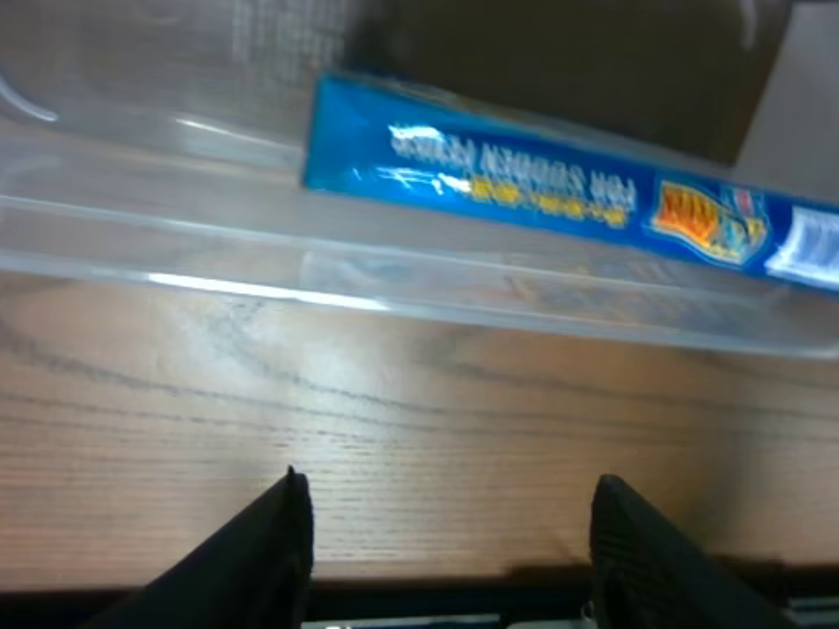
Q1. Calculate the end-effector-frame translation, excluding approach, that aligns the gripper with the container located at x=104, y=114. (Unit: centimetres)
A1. 12.8 centimeters left and 5.2 centimeters up to line up with the container located at x=104, y=114.

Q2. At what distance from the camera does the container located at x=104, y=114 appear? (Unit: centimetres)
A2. 20.5 centimeters.

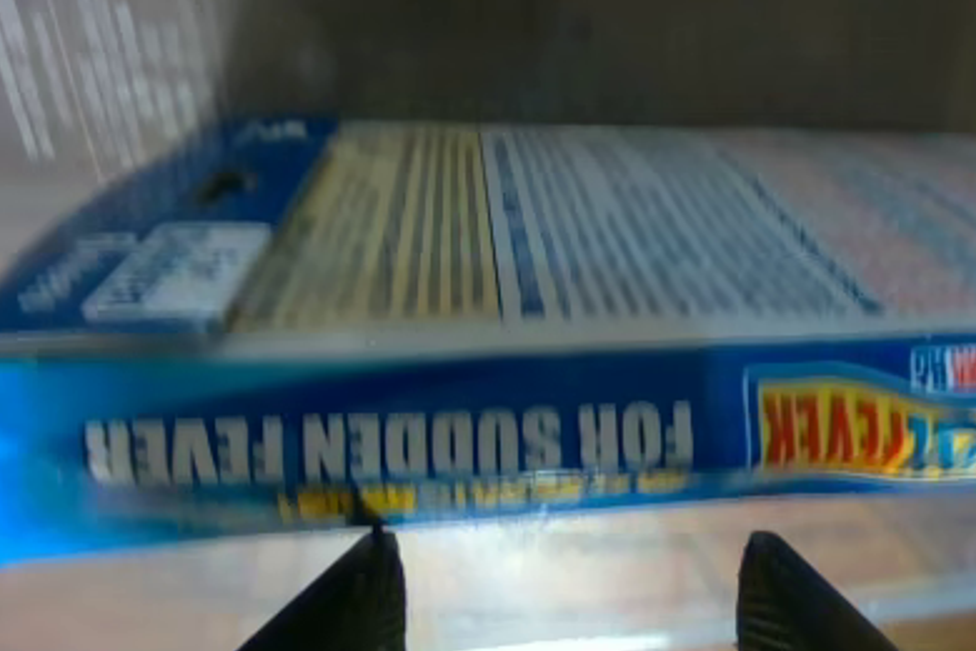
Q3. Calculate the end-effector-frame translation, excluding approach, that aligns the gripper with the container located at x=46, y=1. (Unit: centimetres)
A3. 10.1 centimeters left and 5.9 centimeters up to line up with the container located at x=46, y=1.

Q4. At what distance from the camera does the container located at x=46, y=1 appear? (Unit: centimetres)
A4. 15.4 centimeters.

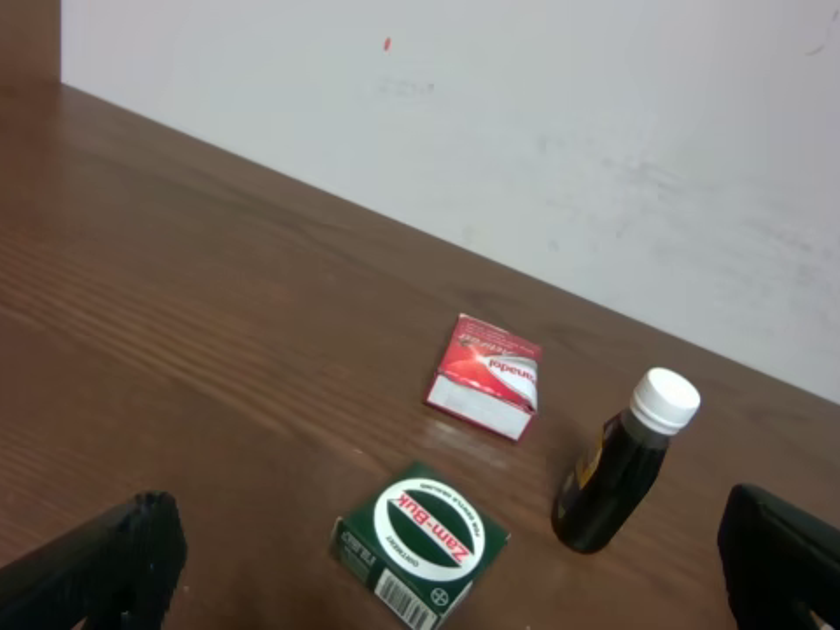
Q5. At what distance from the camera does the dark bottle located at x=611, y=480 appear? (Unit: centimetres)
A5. 29.7 centimeters.

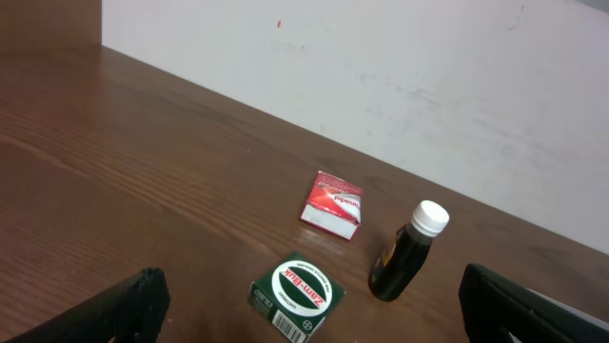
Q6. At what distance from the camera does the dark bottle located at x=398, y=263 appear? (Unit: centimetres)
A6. 29.9 centimeters.

